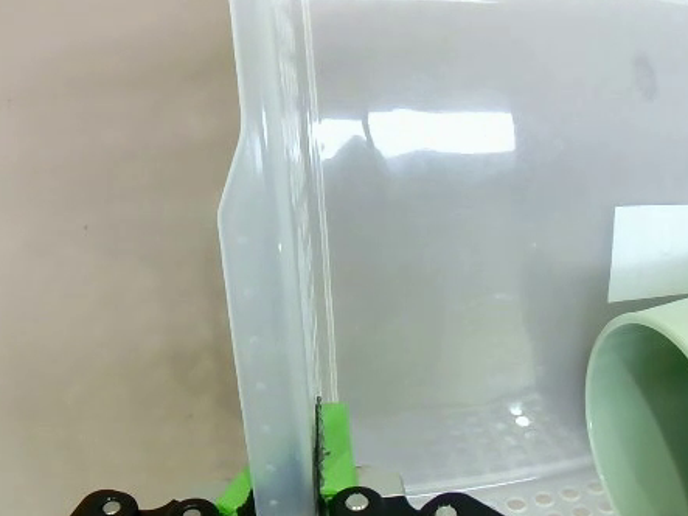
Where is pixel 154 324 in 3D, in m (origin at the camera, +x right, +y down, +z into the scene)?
(-0.065, 0.023, 0.186)

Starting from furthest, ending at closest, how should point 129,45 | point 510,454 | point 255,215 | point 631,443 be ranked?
point 510,454 > point 631,443 > point 129,45 > point 255,215

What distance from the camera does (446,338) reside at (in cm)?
19.2

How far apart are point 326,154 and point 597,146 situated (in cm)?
9.3

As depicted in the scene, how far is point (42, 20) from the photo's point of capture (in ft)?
0.514

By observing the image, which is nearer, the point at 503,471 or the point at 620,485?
the point at 620,485

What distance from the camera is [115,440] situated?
7.78 inches

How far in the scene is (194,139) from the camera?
0.171 m

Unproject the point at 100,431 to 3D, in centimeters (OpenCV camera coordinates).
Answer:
(-9.3, 6.7, 19.6)

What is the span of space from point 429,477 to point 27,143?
0.192 metres

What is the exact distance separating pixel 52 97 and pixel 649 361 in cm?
22.7

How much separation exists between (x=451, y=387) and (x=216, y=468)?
9.4 centimetres

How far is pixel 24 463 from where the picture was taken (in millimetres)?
199

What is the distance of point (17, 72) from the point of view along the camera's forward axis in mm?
160

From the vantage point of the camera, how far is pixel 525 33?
0.167m

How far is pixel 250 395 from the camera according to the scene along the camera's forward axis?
10.3 cm

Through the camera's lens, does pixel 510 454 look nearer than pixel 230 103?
No

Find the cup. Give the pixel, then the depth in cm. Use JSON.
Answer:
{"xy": [684, 425], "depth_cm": 17.9}
